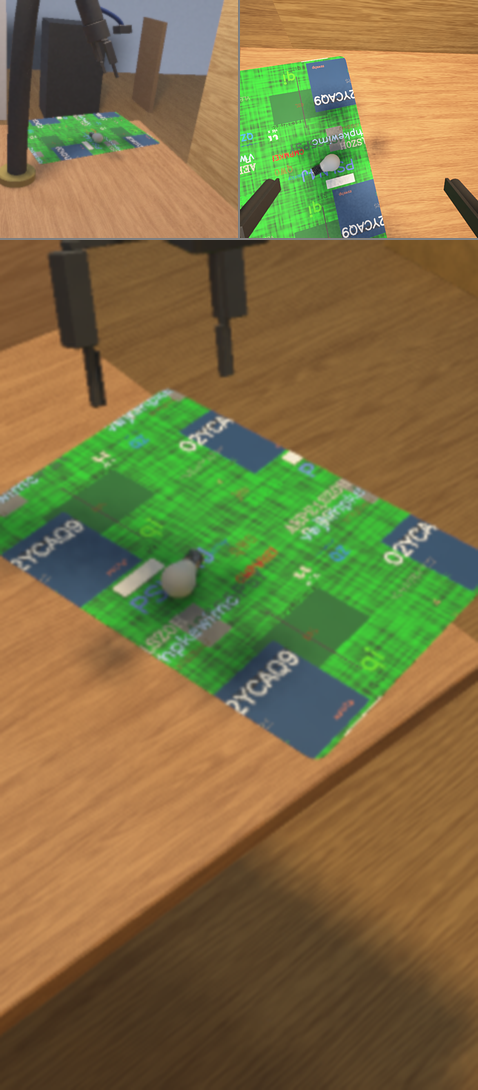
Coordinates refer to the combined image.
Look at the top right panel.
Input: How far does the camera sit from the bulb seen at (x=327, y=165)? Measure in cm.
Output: 30 cm
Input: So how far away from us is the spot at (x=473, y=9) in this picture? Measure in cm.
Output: 65 cm
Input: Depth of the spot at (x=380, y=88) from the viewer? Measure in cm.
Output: 36 cm
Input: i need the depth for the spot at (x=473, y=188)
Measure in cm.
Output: 37 cm
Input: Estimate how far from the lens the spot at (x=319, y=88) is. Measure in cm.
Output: 34 cm
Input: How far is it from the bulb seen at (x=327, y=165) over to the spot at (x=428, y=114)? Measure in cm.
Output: 23 cm
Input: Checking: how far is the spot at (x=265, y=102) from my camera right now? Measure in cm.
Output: 33 cm
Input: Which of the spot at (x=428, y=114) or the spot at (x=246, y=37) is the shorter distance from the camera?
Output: The spot at (x=428, y=114)
